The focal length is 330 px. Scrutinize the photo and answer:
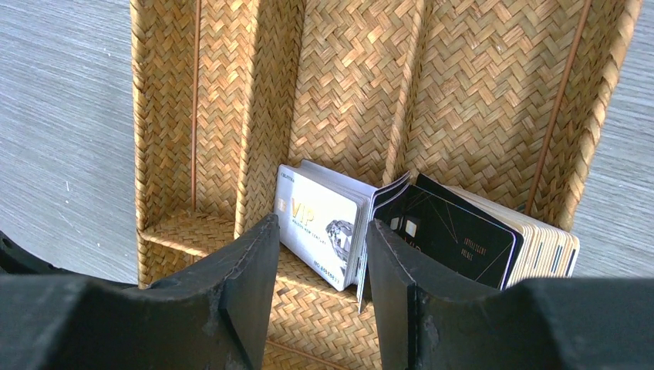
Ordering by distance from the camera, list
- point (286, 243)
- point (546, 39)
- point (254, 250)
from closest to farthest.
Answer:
point (254, 250) < point (546, 39) < point (286, 243)

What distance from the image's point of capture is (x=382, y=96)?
0.216 metres

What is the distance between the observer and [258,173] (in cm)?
21.2

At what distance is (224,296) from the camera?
0.068 meters

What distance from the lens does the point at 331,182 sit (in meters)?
0.209

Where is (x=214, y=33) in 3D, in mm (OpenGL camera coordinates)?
(-85, 113, -246)

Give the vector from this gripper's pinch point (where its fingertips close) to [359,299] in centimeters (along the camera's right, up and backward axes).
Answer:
(2.0, -4.6, -3.5)

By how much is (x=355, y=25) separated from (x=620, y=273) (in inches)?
8.75

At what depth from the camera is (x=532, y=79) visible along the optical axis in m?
0.187

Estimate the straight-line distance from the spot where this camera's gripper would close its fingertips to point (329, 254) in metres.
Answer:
0.049

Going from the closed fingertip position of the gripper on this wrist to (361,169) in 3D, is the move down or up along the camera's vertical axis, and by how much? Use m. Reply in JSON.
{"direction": "up", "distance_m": 0.029}

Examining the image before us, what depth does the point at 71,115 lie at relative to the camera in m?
0.314

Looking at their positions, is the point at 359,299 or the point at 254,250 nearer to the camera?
the point at 254,250

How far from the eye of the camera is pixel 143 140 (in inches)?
8.56

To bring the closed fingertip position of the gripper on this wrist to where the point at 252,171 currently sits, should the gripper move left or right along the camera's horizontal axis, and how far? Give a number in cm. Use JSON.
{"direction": "left", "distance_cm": 4.4}

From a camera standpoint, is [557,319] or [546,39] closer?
[557,319]

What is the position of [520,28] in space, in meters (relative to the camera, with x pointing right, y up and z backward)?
(0.107, 0.088, -0.184)

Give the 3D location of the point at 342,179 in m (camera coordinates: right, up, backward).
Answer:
(0.008, 0.004, -0.206)

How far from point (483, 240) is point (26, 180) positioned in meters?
0.441

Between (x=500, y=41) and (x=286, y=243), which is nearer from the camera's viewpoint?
(x=500, y=41)

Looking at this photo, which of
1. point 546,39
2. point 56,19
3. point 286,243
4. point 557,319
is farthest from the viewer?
point 56,19

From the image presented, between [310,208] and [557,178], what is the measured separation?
0.447 ft

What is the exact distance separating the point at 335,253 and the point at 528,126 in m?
0.134

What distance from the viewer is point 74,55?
299mm

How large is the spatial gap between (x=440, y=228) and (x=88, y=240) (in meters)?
0.350

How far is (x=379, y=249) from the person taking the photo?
108mm

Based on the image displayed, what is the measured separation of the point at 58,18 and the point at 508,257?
399 mm
